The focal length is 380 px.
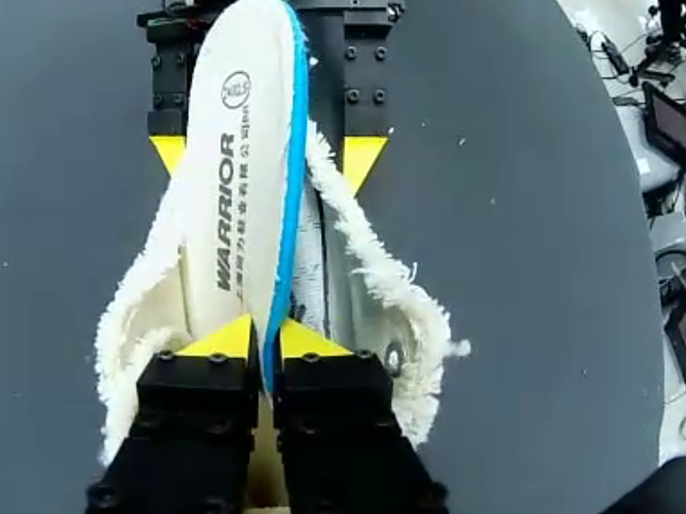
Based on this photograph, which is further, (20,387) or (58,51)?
(58,51)

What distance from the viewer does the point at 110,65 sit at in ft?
0.66

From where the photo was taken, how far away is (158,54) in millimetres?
156

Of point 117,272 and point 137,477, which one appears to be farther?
point 117,272

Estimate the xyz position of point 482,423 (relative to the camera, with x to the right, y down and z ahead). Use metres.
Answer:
(0.079, 0.093, 0.186)

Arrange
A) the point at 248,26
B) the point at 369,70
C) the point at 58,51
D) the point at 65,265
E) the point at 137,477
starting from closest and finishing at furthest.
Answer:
the point at 137,477 → the point at 248,26 → the point at 369,70 → the point at 65,265 → the point at 58,51

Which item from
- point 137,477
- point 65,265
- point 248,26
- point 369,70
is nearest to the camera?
point 137,477

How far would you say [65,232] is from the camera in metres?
0.18

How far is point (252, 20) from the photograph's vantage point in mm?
104

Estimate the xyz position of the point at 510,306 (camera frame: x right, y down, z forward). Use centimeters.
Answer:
(9.4, 3.1, 19.7)

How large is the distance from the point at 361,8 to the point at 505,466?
0.818ft

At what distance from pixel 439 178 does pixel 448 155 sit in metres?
0.02

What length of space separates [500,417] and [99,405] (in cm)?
21.8

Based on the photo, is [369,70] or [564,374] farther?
[564,374]

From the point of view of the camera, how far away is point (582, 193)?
21.2 cm

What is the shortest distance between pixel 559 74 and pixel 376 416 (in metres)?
0.27

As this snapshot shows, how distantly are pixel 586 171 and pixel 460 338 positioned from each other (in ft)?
0.46

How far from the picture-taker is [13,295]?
0.17 m

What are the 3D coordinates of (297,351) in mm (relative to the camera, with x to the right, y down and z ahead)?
(-11, 25, 96)

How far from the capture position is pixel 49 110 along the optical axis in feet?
0.63

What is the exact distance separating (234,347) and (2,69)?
0.33 m

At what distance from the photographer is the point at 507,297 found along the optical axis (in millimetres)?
197

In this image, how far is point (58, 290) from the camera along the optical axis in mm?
177
